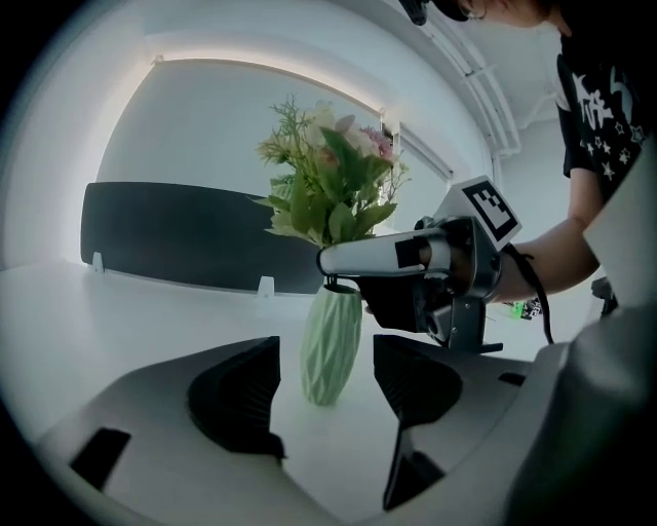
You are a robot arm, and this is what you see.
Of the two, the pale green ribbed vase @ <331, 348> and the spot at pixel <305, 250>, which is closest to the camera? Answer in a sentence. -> Checking the pale green ribbed vase @ <331, 348> against the spot at pixel <305, 250>, the one with less depth is the pale green ribbed vase @ <331, 348>.
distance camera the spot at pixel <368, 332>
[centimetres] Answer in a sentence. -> From the lens, the spot at pixel <368, 332> is about 30.0 cm away.
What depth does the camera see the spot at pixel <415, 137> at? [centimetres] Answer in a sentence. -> The spot at pixel <415, 137> has a depth from the camera of 78.7 cm.
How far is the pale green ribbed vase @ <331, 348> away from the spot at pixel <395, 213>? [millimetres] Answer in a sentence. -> The segment joining the pale green ribbed vase @ <331, 348> and the spot at pixel <395, 213> has a length of 857 mm.
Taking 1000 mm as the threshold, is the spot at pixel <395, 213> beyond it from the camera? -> No
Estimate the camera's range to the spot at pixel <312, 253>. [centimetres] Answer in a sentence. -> The depth of the spot at pixel <312, 253> is 41.5 cm.
